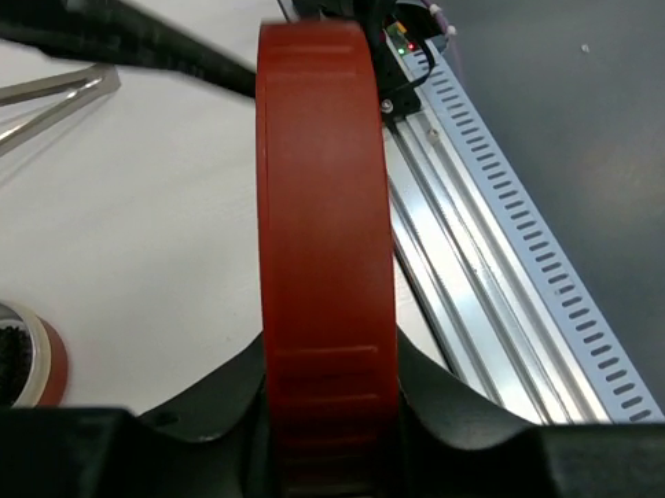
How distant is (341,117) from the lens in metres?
0.087

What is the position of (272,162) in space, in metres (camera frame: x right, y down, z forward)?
(-0.009, -0.014, 0.084)

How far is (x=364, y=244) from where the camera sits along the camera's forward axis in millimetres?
81

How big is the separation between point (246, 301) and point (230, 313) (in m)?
0.017

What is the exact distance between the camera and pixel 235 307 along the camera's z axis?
1.484ft

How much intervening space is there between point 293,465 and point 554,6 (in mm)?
632

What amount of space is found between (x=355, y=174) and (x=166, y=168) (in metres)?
0.464

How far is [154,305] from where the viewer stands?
45.4cm

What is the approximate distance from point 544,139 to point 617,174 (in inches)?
2.88

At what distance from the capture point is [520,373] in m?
0.425

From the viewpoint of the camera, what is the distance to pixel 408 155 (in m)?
0.511

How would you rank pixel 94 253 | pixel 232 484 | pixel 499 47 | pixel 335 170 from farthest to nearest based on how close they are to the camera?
pixel 499 47 > pixel 94 253 > pixel 335 170 > pixel 232 484

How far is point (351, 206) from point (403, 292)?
0.381 metres

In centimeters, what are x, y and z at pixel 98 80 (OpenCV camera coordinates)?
(-23.5, -16.9, 53.3)

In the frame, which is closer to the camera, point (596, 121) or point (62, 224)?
point (62, 224)

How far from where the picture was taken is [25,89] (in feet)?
1.702

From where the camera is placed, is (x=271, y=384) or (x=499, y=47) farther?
(x=499, y=47)

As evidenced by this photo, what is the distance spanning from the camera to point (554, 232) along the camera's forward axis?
0.474 meters

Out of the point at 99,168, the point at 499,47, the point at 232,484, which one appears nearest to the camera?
the point at 232,484

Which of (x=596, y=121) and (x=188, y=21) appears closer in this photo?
(x=596, y=121)

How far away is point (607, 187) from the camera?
0.491 metres

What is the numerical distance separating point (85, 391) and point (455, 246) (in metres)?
0.330

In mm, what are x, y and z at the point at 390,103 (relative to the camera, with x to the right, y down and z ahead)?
(57, -141, 522)
